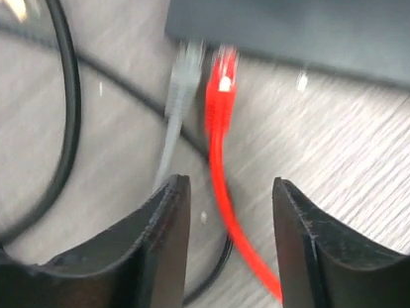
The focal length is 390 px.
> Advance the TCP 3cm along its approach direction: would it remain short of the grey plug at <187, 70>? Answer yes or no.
yes
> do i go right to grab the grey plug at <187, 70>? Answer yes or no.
no
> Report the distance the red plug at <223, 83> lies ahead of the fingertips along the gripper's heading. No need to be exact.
0.05m more.
